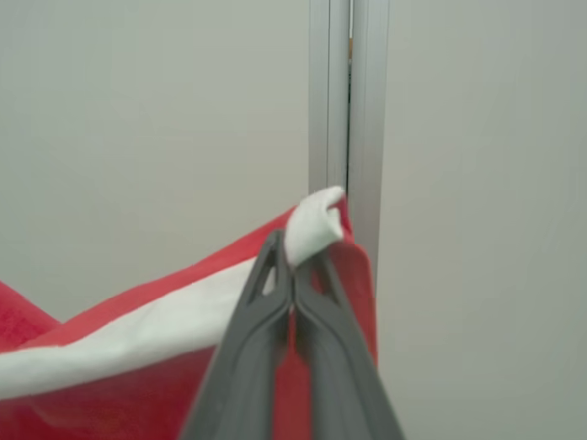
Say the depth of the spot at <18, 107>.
18.9 inches
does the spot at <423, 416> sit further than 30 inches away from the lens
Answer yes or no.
no
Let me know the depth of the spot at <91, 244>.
19.0 inches
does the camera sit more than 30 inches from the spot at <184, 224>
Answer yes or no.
no
